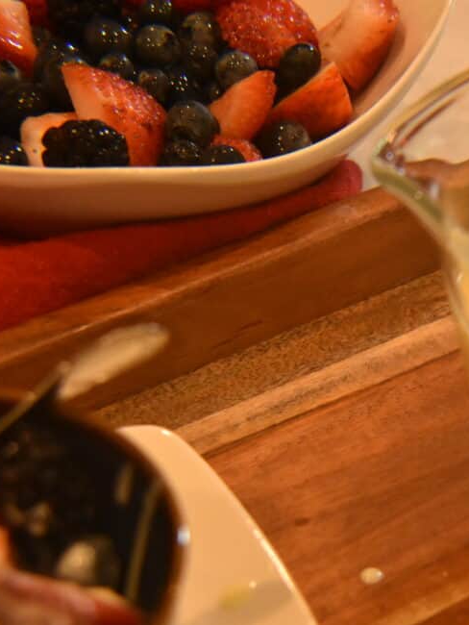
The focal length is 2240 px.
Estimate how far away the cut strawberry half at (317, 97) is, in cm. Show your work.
Edge pixels: (270, 119), (336, 67)
Physical size: about 2.5 cm
Size in the image = sqrt((336 - 270)^2 + (119 - 67)^2) = 84 px
Depth = focal length * physical size / size in the image = 2240 * 2.5 / 84 = 66.7 cm
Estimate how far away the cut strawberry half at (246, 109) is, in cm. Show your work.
Edge pixels: (219, 133), (276, 83)
Physical size: about 2.2 cm
Size in the image = sqrt((276 - 219)^2 + (133 - 83)^2) = 76 px
Depth = focal length * physical size / size in the image = 2240 * 2.2 / 76 = 64.8 cm
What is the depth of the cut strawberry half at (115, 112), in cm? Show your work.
Edge pixels: (62, 67), (160, 155)
Physical size: about 3.9 cm
Size in the image = sqrt((160 - 62)^2 + (155 - 67)^2) = 132 px
Depth = focal length * physical size / size in the image = 2240 * 3.9 / 132 = 66.2 cm
